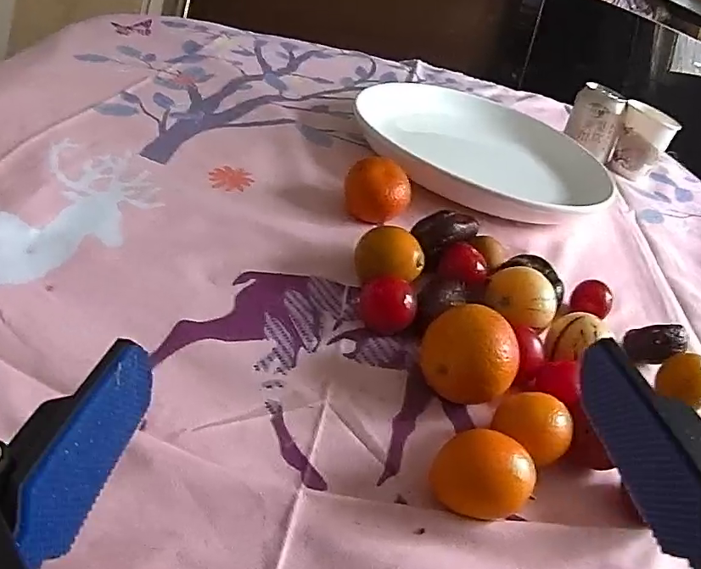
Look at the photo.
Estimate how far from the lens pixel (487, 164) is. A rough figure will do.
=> Looks like 47cm.
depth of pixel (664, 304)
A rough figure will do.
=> Approximately 35cm.
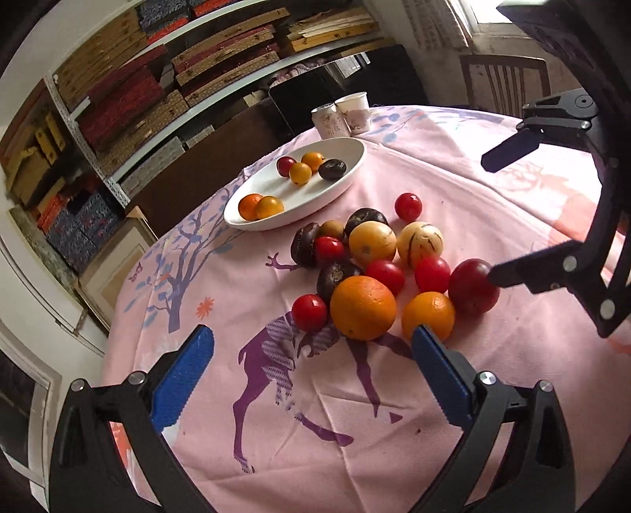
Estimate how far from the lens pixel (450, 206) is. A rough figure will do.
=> Looks like 22cm.
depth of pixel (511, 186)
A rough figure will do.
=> Approximately 19cm.
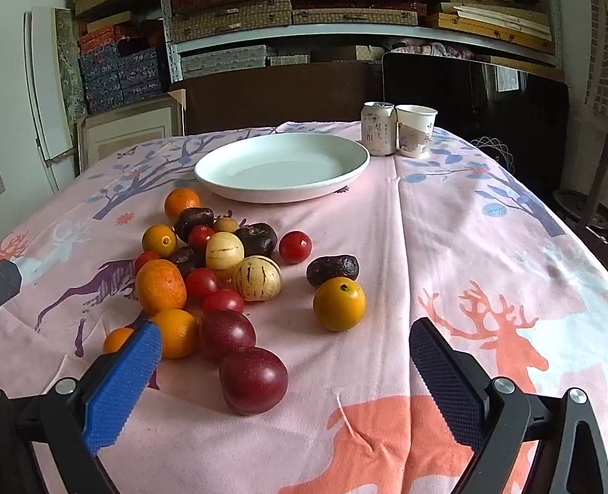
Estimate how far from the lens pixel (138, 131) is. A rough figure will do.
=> Looks like 119cm.
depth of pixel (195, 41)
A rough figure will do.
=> Approximately 105cm.
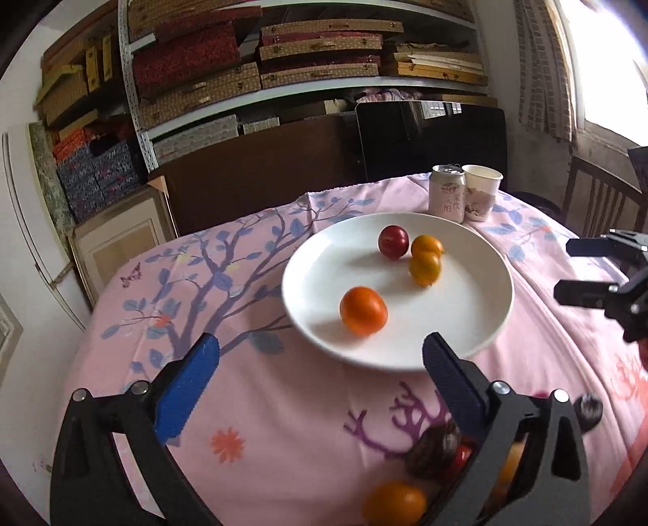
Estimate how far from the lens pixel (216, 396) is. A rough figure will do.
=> Looks like 19cm.
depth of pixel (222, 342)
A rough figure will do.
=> Approximately 25cm.
